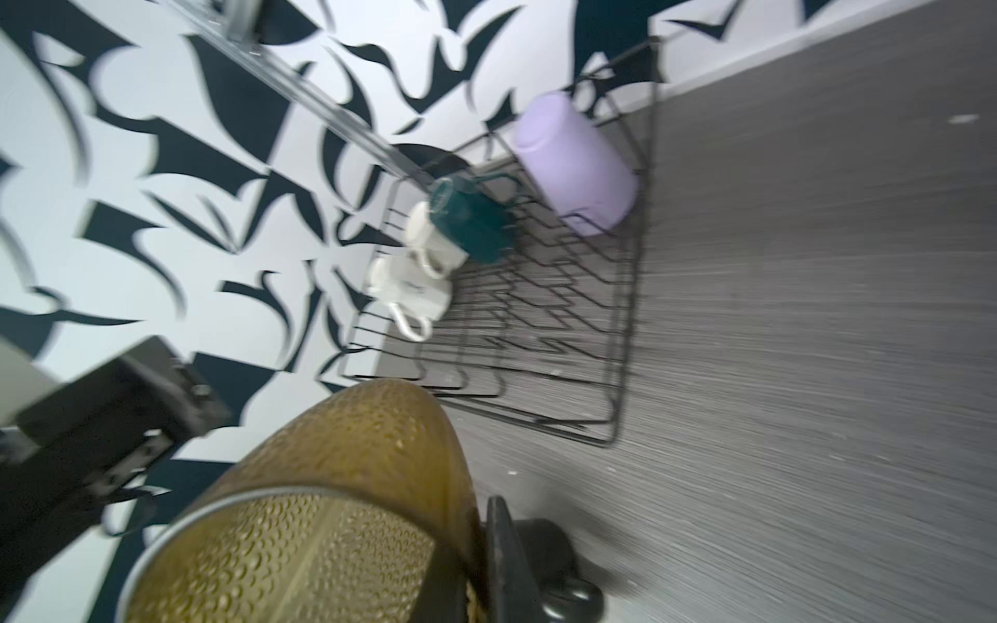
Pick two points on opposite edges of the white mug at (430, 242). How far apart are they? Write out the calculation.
True span ≈ 10.6 cm
Edges: (409, 215), (452, 270)
Apparent span = √((452 − 409)² + (270 − 215)²) = 70 px
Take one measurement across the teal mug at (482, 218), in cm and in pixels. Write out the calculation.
True span ≈ 11.2 cm
Edges: (430, 218), (515, 218)
Apparent span = 515 − 430 = 85 px
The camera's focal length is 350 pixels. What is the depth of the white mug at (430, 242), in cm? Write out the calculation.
Depth = focal length × true span ÷ apparent span = 350 × 10.6 ÷ 70 = 53.0 cm
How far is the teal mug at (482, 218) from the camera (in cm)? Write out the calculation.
Depth = focal length × true span ÷ apparent span = 350 × 11.2 ÷ 85 = 46.1 cm
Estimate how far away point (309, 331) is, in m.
0.677
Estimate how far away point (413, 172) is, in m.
0.778
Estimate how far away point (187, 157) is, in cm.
55.0
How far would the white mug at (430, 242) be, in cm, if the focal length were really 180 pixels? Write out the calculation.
Depth = focal length × true span ÷ apparent span = 180 × 10.6 ÷ 70 = 27.3 cm
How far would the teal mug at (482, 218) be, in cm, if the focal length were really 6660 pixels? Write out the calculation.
Depth = focal length × true span ÷ apparent span = 6660 × 11.2 ÷ 85 = 877.6 cm
